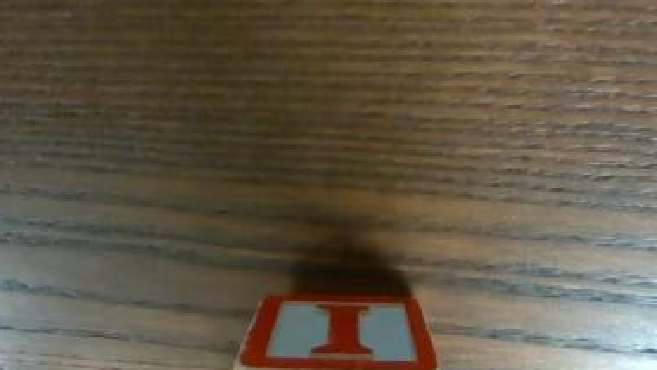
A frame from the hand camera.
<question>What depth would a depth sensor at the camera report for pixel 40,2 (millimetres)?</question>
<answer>110 mm.</answer>
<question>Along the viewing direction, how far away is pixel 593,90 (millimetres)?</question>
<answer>97 mm.</answer>
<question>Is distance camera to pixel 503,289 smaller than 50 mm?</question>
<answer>No.</answer>
